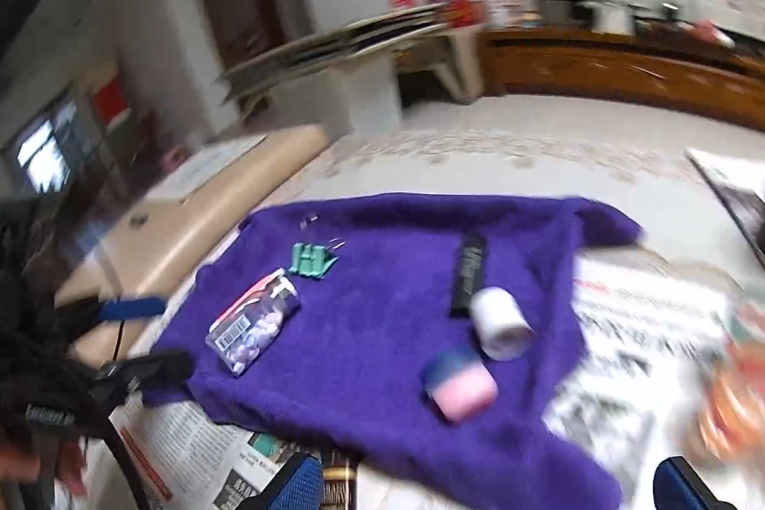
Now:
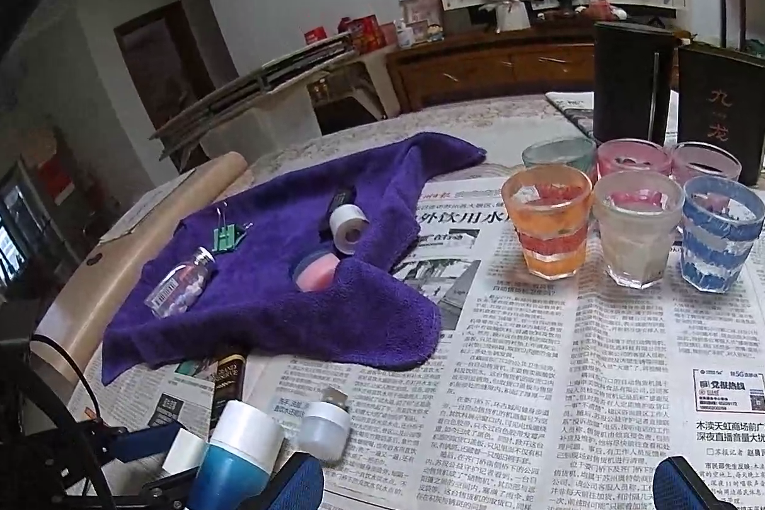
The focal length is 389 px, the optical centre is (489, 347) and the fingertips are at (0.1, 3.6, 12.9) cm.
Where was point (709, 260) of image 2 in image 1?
out of view
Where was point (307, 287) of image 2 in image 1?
[451, 412]
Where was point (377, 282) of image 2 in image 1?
[565, 462]
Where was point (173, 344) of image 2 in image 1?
[248, 413]
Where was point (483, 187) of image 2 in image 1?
[645, 289]
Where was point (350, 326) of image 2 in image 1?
[523, 494]
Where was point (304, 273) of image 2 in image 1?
[443, 387]
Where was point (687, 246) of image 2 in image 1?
out of view
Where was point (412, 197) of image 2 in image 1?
[571, 289]
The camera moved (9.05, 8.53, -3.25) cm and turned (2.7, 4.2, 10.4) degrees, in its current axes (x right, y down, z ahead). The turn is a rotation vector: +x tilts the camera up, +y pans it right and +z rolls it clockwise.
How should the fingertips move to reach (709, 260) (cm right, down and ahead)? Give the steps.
Match in image 1: out of view, so can't triangulate
Depth ≈ 17.7 cm
Right of the camera ≈ 11.6 cm
Down from the camera ≈ -4.5 cm
From the fingertips = (right, down, depth) - fingertips = (11.6, -4.5, 17.7) - (0.1, 3.6, 12.9) = (11.5, -8.1, 4.8) cm
Is that point where the fingertips would close? no
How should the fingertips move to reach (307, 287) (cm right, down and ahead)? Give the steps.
Match in image 1: (451, 412)
Lens distortion: large, but it has little effect on this depth
With the camera's turn undone = (451, 412) rotated by (-2.7, -4.2, -10.4) degrees = (436, 440)
Disparity in y = 440 - 287 = 153 px
Pixels from centre = 440 - 347 = 93 px
Depth = (focal length × move down - pixels from centre × move ahead) / disparity = (389 × 8.53 - 93 × (-3.25)) / 153 = (3318.17 - (-302.25)) / 153 = 3620.42 / 153 = 23.7 cm
Right of the camera ≈ -12.1 cm
Down from the camera ≈ -4.0 cm
From the fingertips = (right, down, depth) - fingertips = (-12.1, -4.0, 23.7) - (0.1, 3.6, 12.9) = (-12.2, -7.6, 10.8) cm
Is that point where the fingertips would close? no
